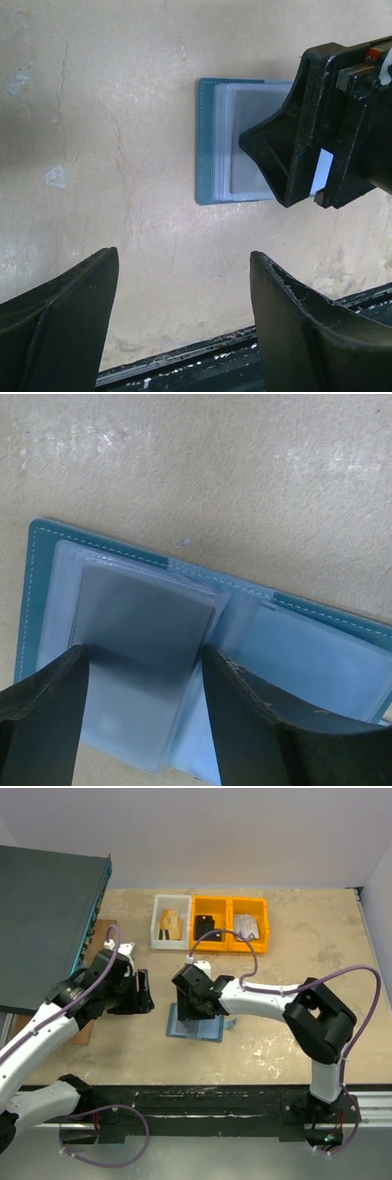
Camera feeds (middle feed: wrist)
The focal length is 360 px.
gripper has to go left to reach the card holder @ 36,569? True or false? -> true
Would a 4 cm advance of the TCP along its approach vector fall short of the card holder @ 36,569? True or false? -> false
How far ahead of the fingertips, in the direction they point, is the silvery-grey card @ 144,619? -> Still 8 mm.
